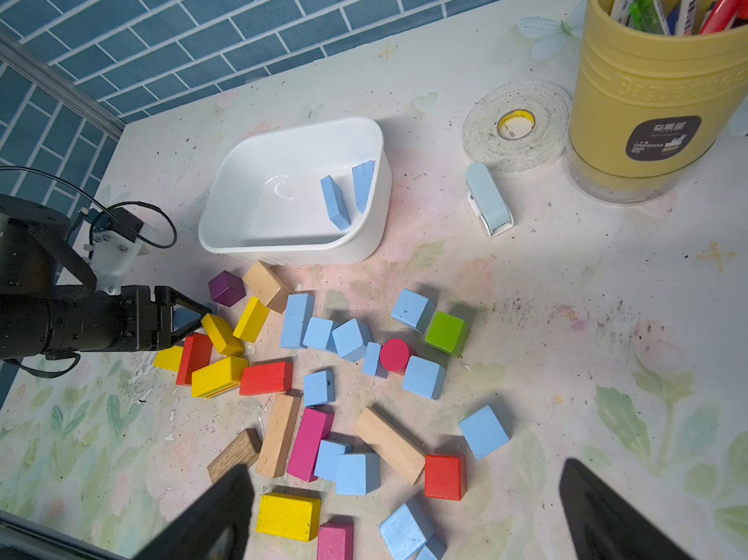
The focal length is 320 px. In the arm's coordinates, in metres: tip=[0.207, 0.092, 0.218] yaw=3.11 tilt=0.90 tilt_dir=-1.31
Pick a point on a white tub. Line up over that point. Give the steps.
White tub: pixel (284, 252)
Spot straight below the gripper: (478, 448)
Offset right in the image: about -0.198 m
Offset up in the image: about 0.188 m
Image right, in the arm's axes = (cos(yaw), sin(yaw)) = (cos(3.11), sin(3.11)) = (-1.000, 0.032)
Image up, in the arm's axes = (-sin(yaw), cos(yaw)) = (-0.032, -1.000)
Move = offset right * image right + offset up * image up = -0.198 * (-1.000, 0.032) + 0.188 * (-0.032, -1.000) = (0.192, -0.194) m
New position = tip + move = (0.207, 0.092) + (0.192, -0.194) = (0.399, -0.102) m
Length of the move = sqrt(0.192^2 + (-0.194)^2) = 0.273 m
Already lined up (within 0.02 m)? 0.273 >= 0.02, so no
